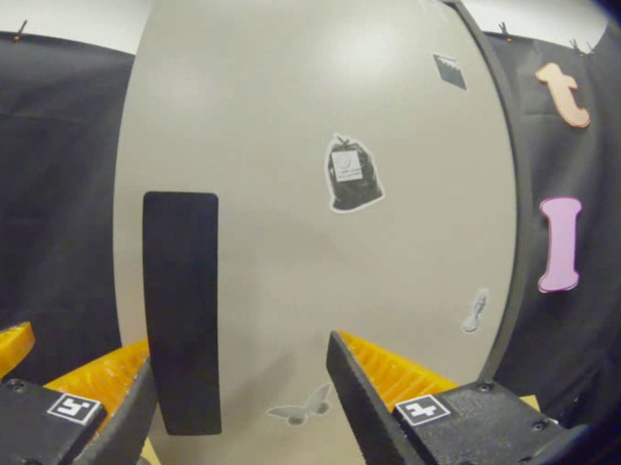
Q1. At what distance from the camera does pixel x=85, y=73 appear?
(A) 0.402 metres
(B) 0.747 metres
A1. B

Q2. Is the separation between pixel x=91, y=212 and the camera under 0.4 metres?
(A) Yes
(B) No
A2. B

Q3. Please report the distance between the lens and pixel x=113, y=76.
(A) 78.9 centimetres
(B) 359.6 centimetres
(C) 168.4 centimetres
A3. A

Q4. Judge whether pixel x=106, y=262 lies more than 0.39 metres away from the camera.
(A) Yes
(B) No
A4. A

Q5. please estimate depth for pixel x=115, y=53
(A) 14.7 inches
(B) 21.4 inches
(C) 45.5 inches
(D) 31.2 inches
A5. D

